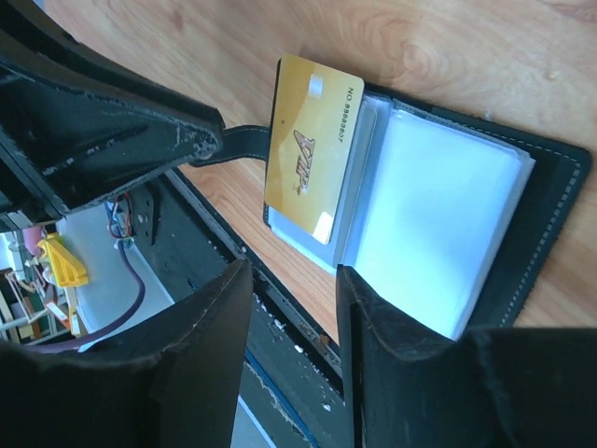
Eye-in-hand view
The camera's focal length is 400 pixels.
Query: Which side edge, right or left, could the card holder at (563, 161) reach only after the longer sideways trip?
Result: left
Query: After a horizontal flip (left swapped with right), which half of the image would the part of the card holder at (563, 161) be in, left or right?
Result: left
